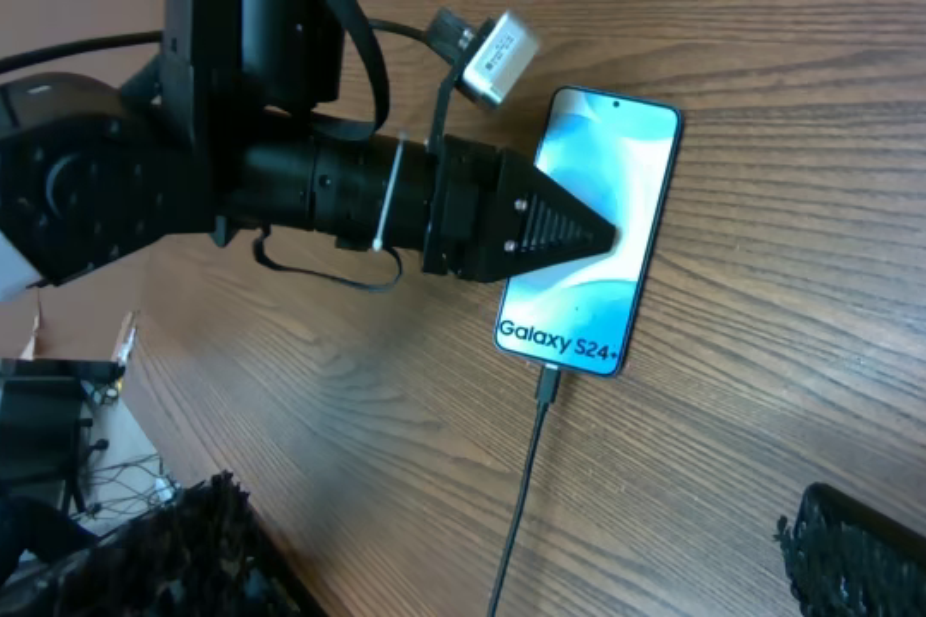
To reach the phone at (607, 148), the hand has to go right.
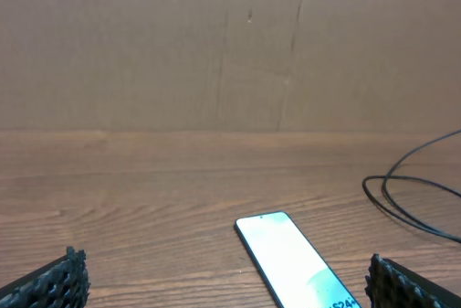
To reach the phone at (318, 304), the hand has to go right.
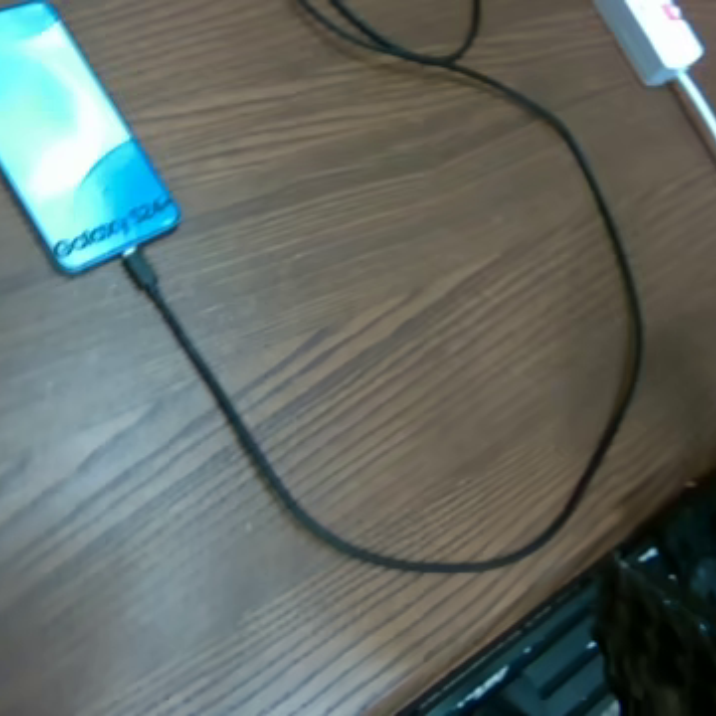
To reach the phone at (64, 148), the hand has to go left.
